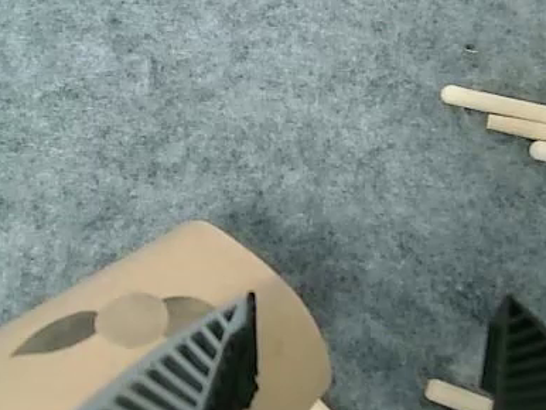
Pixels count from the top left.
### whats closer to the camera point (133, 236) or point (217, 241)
point (217, 241)

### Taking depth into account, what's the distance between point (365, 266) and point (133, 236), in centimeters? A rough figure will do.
6cm

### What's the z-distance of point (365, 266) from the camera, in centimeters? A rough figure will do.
16cm

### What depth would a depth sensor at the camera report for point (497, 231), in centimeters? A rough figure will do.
16cm

